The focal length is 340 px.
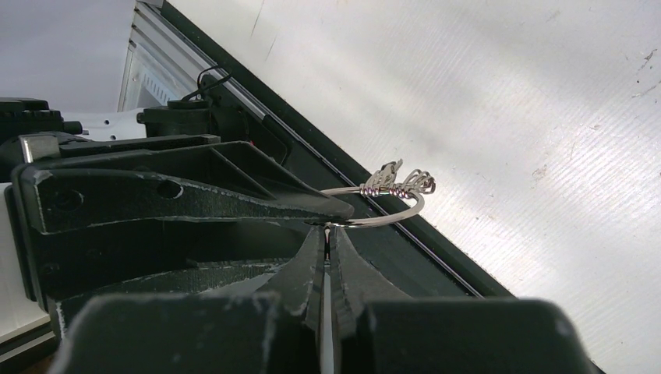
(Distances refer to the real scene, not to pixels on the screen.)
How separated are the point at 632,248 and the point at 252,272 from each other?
33.6 cm

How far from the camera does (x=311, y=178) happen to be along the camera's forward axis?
1.543ft

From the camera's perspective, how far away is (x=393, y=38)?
1.196 feet

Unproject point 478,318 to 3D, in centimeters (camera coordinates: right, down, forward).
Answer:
(1.4, 1.2, 3.1)

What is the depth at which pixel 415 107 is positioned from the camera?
0.369 m

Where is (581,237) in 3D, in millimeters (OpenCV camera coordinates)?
(237, 45, 315)

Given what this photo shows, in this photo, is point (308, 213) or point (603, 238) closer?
point (308, 213)

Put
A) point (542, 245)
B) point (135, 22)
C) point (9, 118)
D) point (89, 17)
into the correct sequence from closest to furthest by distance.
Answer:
point (9, 118) → point (542, 245) → point (89, 17) → point (135, 22)

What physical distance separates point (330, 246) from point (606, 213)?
1.020ft

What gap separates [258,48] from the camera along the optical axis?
0.464m

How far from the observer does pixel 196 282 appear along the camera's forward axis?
0.152 meters

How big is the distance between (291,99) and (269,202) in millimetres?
328

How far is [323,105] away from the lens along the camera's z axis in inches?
16.91

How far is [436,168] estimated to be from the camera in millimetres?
373

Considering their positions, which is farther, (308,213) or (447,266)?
(447,266)

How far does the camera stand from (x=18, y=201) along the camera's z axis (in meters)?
0.122

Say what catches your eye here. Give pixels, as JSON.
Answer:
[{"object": "keyring", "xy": [390, 219]}]

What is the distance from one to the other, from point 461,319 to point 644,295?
39.0 cm
